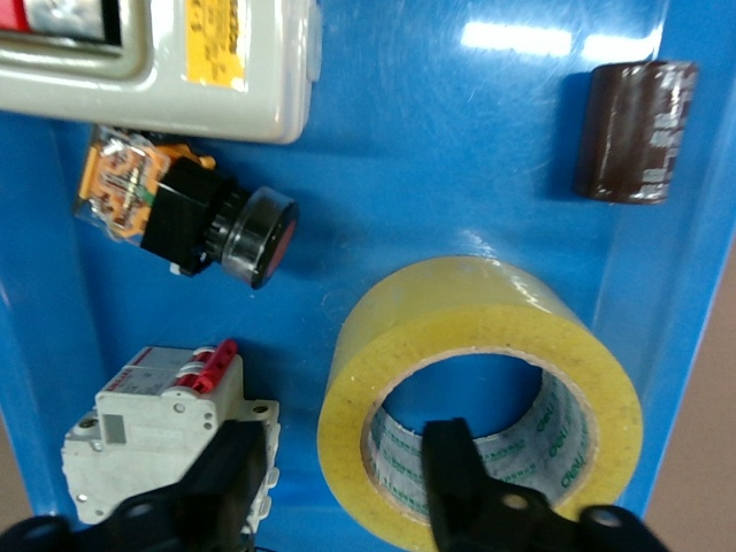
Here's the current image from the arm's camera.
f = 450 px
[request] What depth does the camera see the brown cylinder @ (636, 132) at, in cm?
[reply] 13.8 centimetres
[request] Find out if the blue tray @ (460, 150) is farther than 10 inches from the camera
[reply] nope
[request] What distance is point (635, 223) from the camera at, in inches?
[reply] 6.6 inches
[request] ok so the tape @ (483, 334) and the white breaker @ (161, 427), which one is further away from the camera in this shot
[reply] the white breaker
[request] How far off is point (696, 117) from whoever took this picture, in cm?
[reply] 14.3 centimetres
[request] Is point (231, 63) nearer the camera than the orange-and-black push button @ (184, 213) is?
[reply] yep
